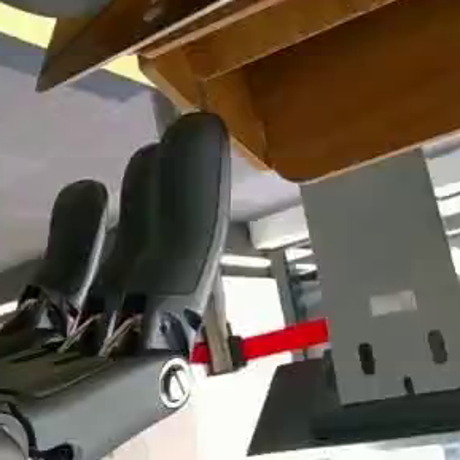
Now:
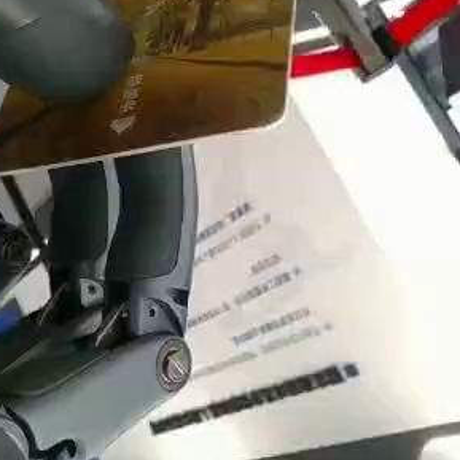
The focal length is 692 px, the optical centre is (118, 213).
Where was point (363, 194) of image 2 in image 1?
[208, 428]
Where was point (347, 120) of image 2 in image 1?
hidden
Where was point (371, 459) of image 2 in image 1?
out of view
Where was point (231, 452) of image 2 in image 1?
out of view
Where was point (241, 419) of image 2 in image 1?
out of view
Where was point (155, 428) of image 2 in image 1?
out of view
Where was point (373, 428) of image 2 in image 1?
out of view
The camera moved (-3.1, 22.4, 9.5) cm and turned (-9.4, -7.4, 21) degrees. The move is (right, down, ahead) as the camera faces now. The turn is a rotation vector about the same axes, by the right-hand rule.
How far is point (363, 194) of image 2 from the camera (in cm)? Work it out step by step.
In image 1: (208, 428)
Lens distortion: small
Without the rotation = (208, 428) rotated by (9.4, 7.4, -21) degrees = (346, 253)
Shift in y = 253 - 194 = 59 px
Pixels from centre = 253 - 213 = 40 px
Depth = (focal length × move down - pixels from centre × move ahead) / shift = (692 × 22.4 - 40 × 9.5) / 59 = (15500.8 - 380) / 59 = 15120.8 / 59 = 256.3 cm
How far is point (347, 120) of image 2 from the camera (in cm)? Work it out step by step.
In image 1: hidden, so can't triangulate
Depth by eye ≈ 264.7 cm
